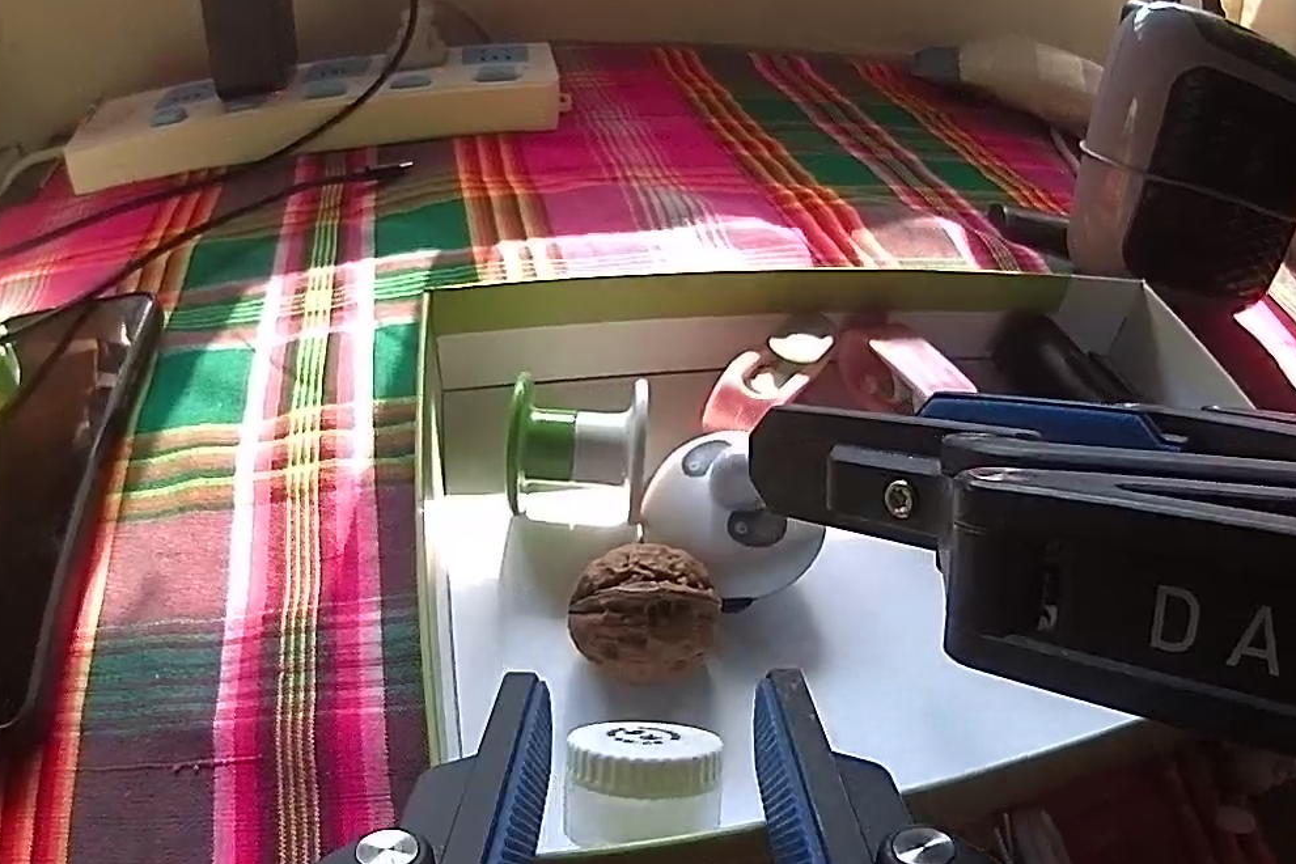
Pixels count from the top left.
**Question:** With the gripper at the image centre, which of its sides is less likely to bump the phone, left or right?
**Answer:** Right

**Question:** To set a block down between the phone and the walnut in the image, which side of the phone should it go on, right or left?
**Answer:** Right

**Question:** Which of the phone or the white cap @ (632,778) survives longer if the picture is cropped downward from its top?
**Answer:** The white cap

